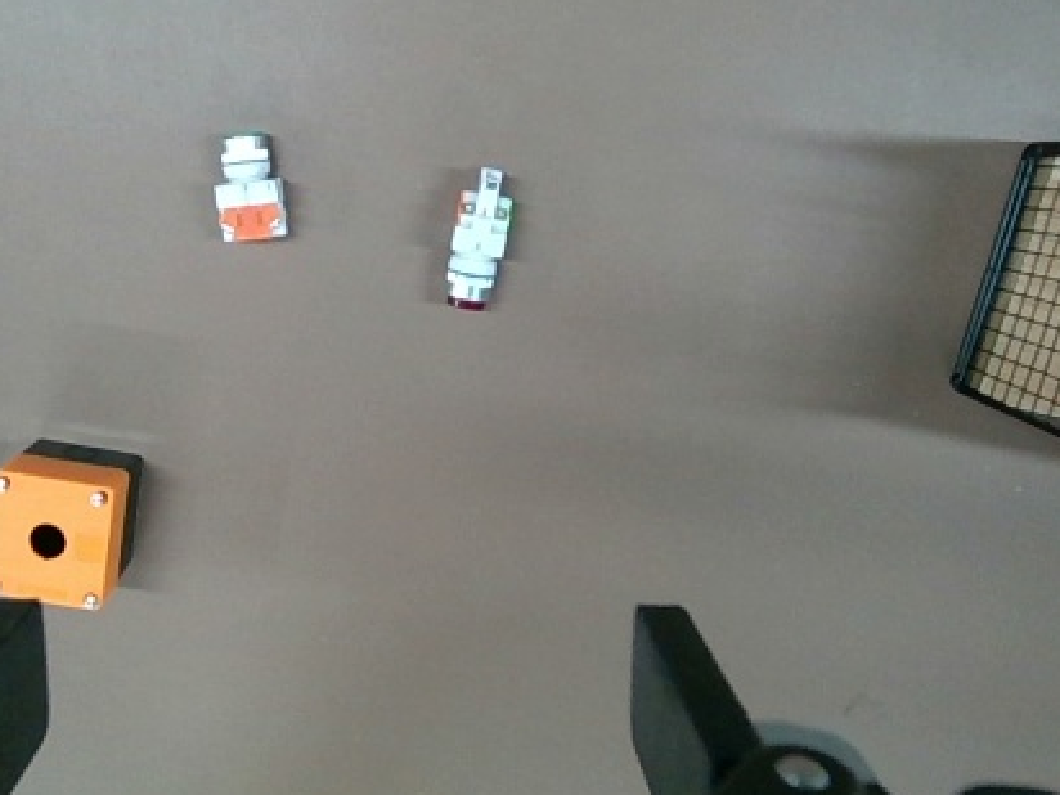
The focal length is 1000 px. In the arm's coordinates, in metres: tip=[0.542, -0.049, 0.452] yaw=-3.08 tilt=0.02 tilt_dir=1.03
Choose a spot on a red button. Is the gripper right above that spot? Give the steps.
Red button: pixel (477, 235)
Going straight down, the gripper lands at: (394, 307)
Offset right in the picture ≈ 0.050 m
Offset up in the picture ≈ 0.045 m
Picture right, in the arm's axes = (cos(yaw), sin(yaw)) = (cos(-3.08), sin(-3.08)) = (-0.998, -0.062)
Picture up, in the arm's axes = (-sin(yaw), cos(yaw)) = (0.062, -0.998)
Move = offset right × picture right + offset up × picture up = 0.050 × (-0.998, -0.062) + 0.045 × (0.062, -0.998) = (-0.047, -0.048) m
Goal = tip + move = (0.542, -0.049) + (-0.047, -0.048) = (0.495, -0.097) m
Distance to move = √((-0.047)² + (-0.048)²) = 0.067 m
Lined up (within 0.02 m)? 0.067 ≥ 0.02, so no
